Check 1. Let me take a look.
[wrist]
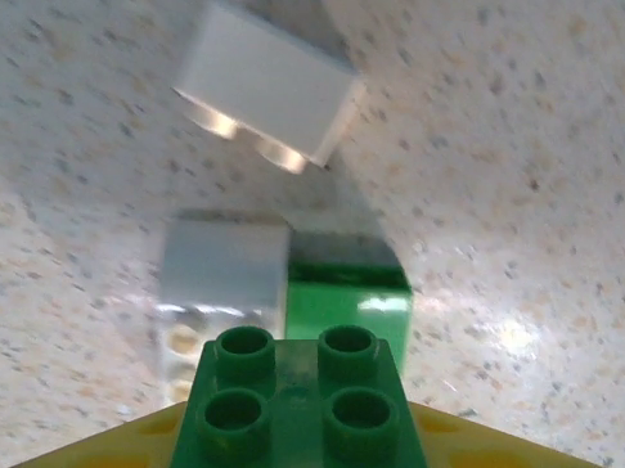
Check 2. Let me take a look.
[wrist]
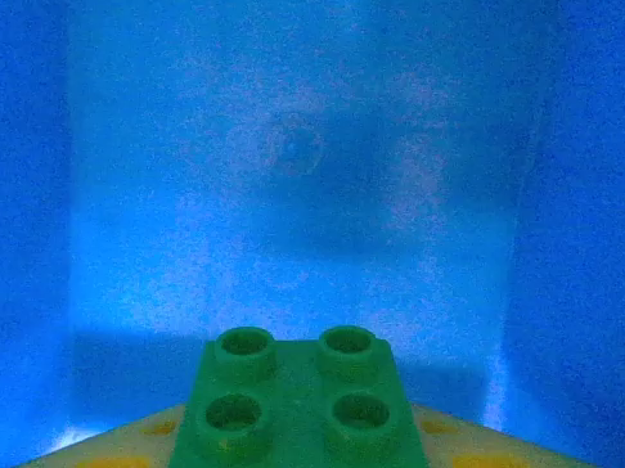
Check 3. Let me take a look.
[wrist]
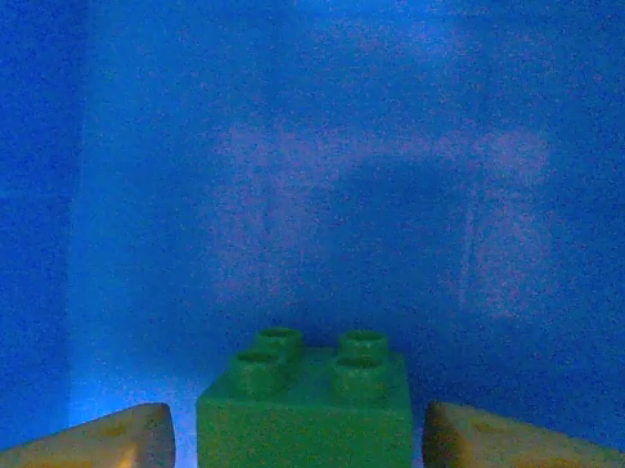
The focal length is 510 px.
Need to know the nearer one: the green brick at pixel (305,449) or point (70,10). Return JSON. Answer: {"result": "green brick at pixel (305,449)"}
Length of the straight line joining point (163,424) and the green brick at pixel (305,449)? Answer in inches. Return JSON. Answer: {"result_in": 1.1}
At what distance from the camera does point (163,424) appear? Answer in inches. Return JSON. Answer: {"result_in": 3.4}
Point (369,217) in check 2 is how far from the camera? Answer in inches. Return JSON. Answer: {"result_in": 5.5}
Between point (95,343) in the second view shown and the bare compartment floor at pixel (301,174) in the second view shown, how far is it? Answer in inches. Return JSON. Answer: {"result_in": 3.2}
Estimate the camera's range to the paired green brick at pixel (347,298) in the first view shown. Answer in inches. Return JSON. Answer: {"result_in": 5.0}
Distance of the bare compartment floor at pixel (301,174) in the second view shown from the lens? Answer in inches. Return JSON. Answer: {"result_in": 5.4}
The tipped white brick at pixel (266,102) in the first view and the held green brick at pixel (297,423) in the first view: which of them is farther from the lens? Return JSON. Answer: {"result": "tipped white brick"}
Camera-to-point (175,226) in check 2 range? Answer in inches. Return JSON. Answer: {"result_in": 5.6}
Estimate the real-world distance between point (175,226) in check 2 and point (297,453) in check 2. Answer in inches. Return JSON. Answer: {"result_in": 3.6}
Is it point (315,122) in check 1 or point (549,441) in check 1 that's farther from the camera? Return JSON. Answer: {"result": "point (549,441) in check 1"}
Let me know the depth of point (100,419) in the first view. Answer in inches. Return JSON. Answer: {"result_in": 6.3}
